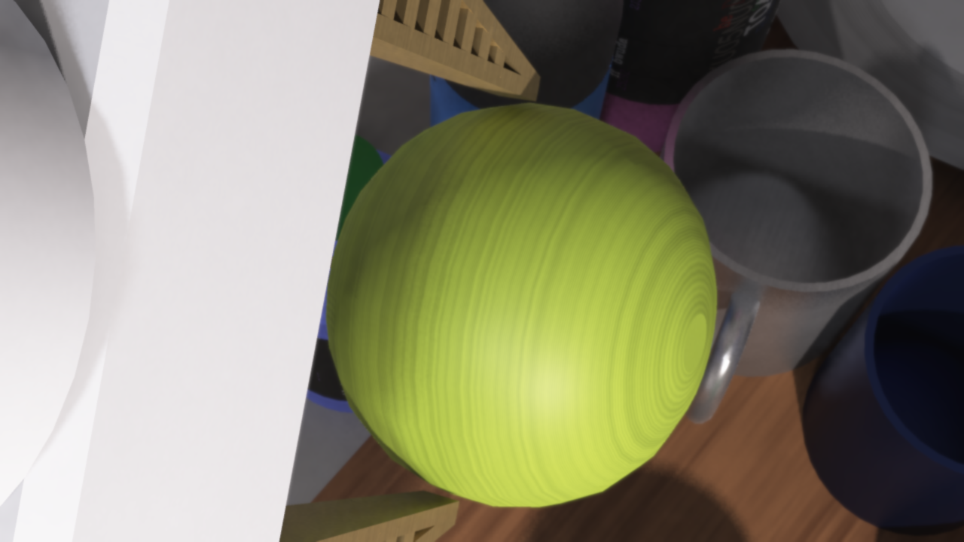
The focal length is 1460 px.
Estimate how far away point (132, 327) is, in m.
0.150
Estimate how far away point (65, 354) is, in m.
0.138
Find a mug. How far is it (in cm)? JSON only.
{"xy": [794, 203], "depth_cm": 57.8}
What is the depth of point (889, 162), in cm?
51.7
